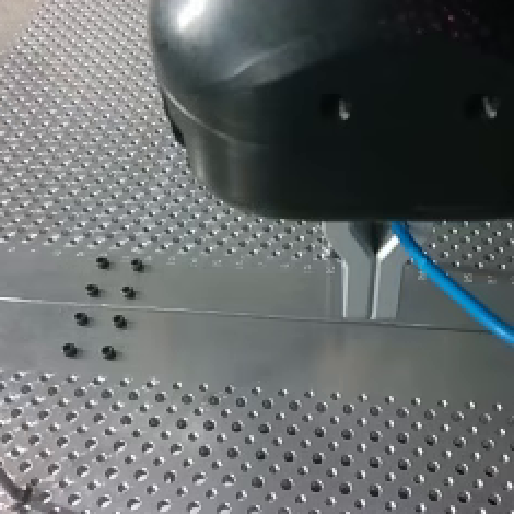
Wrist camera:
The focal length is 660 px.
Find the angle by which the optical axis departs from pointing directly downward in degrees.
42
